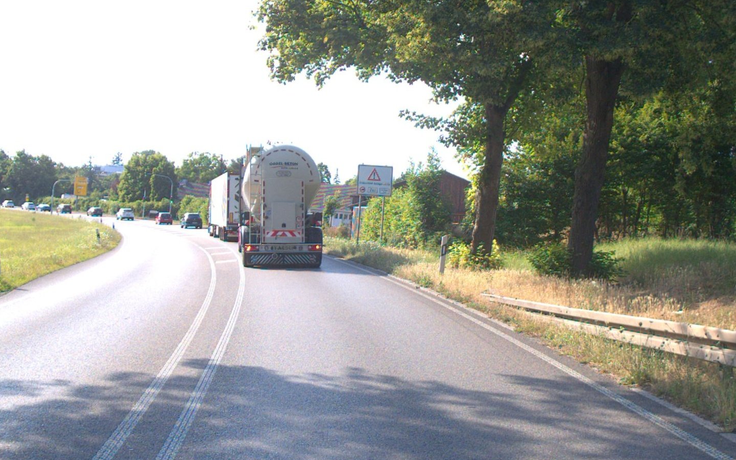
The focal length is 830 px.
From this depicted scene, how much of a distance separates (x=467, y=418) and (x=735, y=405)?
217cm

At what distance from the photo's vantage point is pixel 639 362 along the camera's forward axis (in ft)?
27.2

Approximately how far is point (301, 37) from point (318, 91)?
4.40 metres

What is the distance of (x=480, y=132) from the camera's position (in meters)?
20.5

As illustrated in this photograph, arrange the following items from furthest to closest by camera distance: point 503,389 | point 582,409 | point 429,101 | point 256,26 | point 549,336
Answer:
point 429,101, point 256,26, point 549,336, point 503,389, point 582,409

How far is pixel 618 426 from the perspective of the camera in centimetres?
638

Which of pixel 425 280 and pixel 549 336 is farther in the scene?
pixel 425 280

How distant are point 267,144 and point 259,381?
18546 millimetres

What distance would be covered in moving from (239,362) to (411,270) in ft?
41.8

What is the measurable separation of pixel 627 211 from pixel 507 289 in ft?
62.6

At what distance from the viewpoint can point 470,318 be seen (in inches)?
527

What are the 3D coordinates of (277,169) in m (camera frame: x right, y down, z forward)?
(-2.85, -1.80, 25.90)

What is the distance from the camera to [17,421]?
6.24 m

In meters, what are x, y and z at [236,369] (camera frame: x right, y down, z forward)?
(-1.34, 1.37, 8.49)

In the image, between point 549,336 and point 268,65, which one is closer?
point 549,336

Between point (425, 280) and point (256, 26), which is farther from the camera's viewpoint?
point (425, 280)

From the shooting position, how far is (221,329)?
11.6m

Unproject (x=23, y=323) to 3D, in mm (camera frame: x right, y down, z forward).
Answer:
(-5040, 1300, 12021)

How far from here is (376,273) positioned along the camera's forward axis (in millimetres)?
23755

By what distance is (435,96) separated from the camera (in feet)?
80.0

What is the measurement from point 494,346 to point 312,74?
13.6 metres

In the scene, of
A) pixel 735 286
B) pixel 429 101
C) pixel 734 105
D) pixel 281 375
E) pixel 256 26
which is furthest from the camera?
pixel 429 101

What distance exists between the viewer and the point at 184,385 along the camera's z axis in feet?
24.9
